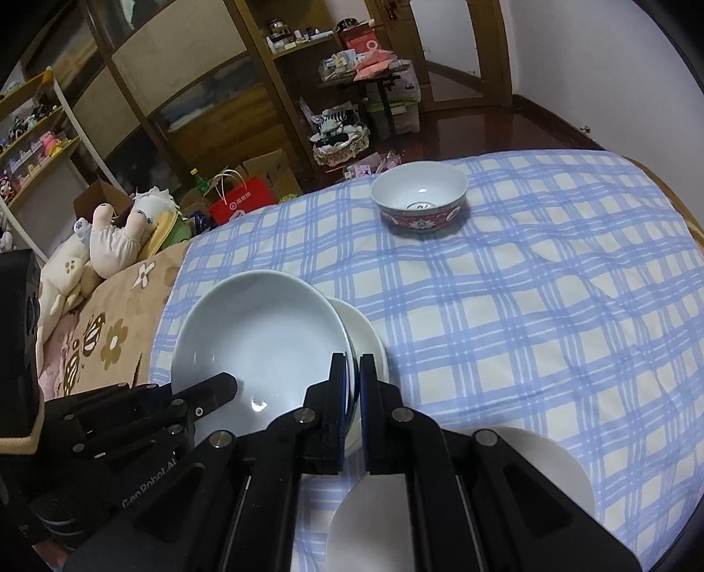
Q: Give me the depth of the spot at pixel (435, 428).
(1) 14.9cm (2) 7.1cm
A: 2
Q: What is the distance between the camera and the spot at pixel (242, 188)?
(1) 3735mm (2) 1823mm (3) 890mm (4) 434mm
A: 3
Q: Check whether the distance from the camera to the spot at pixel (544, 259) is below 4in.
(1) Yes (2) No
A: 2
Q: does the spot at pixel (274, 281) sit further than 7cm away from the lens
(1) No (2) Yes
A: 2
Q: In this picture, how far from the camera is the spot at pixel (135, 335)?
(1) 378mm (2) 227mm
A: 1
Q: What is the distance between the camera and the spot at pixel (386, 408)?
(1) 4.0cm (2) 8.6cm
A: 2
